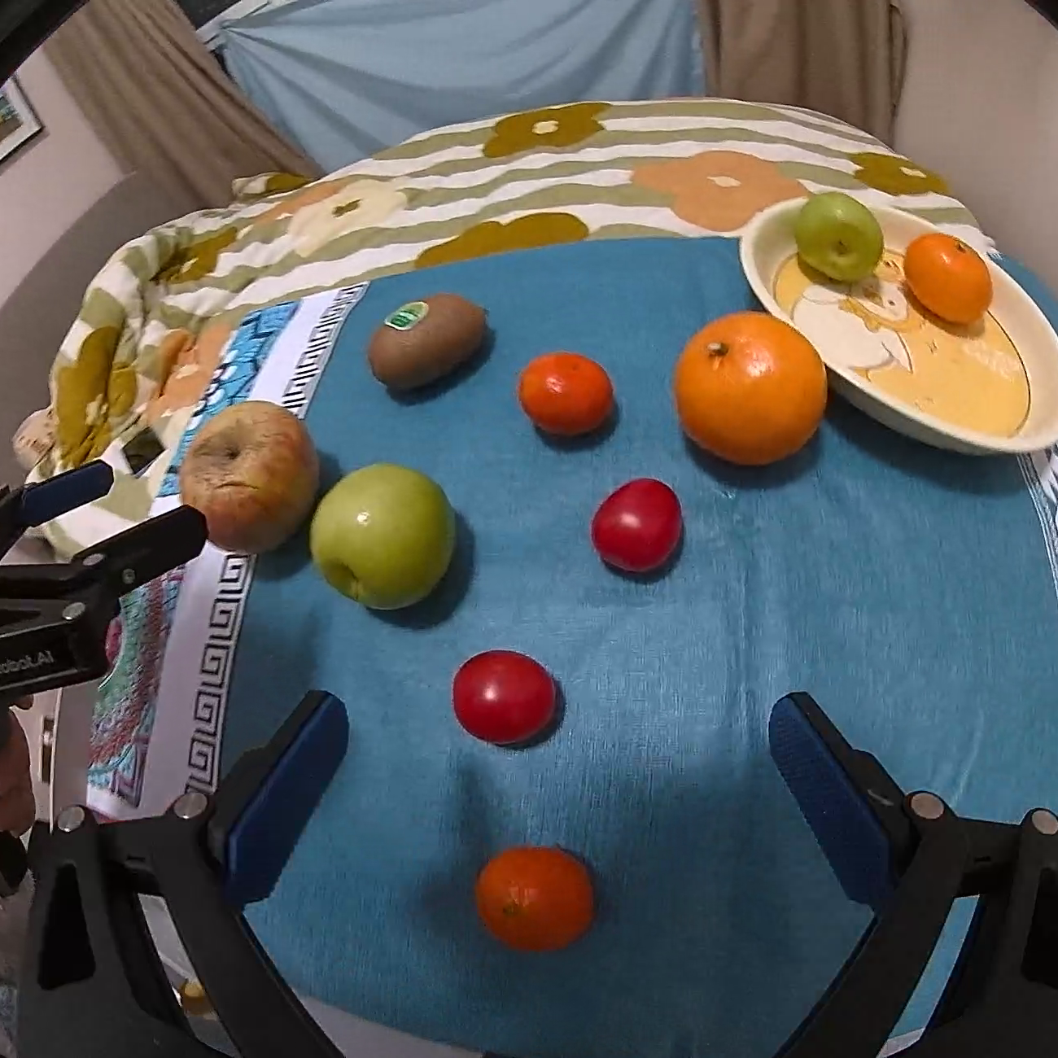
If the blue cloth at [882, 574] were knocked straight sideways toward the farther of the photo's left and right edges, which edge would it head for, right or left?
Left.
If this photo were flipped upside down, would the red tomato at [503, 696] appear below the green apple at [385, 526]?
No.
